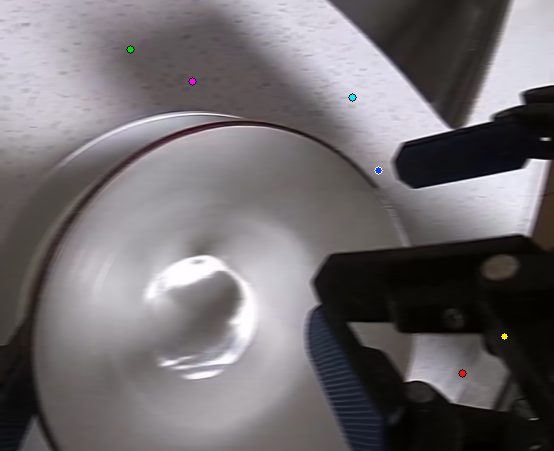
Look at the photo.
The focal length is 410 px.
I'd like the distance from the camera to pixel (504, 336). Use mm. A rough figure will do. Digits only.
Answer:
83
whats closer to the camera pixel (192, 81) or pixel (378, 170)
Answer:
pixel (192, 81)
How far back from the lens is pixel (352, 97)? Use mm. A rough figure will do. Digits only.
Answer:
253
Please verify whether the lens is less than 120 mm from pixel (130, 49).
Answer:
No
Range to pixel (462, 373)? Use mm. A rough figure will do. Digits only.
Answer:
242
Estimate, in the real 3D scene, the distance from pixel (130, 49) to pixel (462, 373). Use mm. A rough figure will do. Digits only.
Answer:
291
